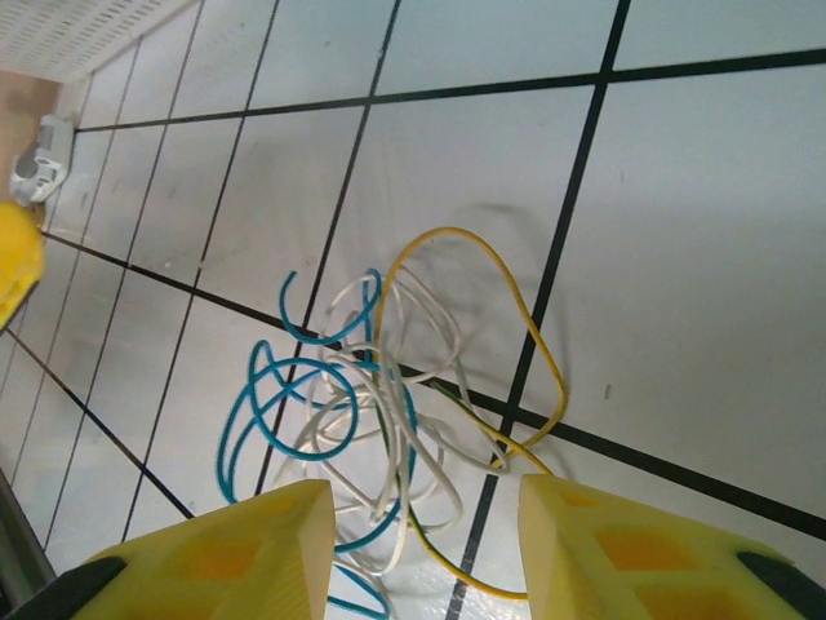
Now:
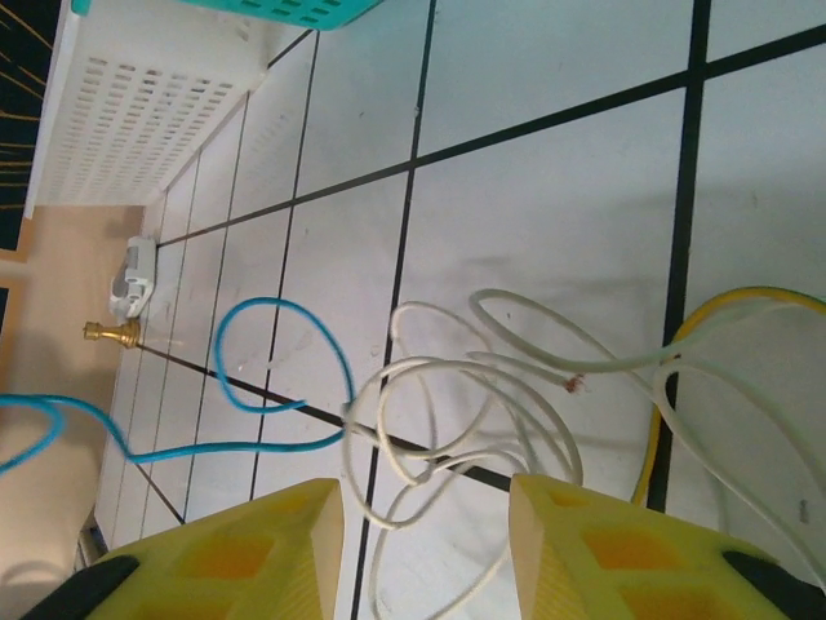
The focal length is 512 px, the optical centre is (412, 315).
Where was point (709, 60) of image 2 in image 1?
[614, 68]
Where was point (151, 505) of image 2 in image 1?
[46, 391]
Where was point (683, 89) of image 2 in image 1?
[592, 87]
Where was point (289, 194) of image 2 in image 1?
[241, 105]
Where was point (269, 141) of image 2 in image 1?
[224, 47]
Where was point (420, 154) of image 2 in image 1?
[377, 93]
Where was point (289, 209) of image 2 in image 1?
[240, 120]
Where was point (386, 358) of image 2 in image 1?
[320, 267]
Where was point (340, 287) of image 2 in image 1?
[283, 200]
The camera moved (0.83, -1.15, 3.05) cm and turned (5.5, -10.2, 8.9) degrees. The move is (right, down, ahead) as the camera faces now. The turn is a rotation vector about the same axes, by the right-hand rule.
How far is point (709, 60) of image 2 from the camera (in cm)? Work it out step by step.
Match in image 1: (614, 68)
Lens distortion: small
Without the rotation = (614, 68) rotated by (-5.5, 10.2, -8.9) degrees = (676, 73)
Parallax in x = 676 - 709 = -33 px
Pixels from centre = 676 - 412 = 264 px
Depth = (focal length * move right - pixels from centre * move ahead) / parallax = (512 * 0.83 - 264 * 3.05) / (-33) = (424.96 - 805.2) / (-33) = -380.24 / (-33) = 11.5 cm
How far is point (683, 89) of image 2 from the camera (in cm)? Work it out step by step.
Match in image 1: (592, 87)
Lens distortion: small
Without the rotation = (592, 87) rotated by (-5.5, 10.2, -8.9) degrees = (655, 96)
Parallax in x = 655 - 683 = -28 px
Pixels from centre = 655 - 412 = 243 px
Depth = (focal length * move right - pixels from centre * move ahead) / parallax = (512 * 0.83 - 243 * 3.05) / (-28) = (424.96 - 741.15) / (-28) = -316.19 / (-28) = 11.3 cm
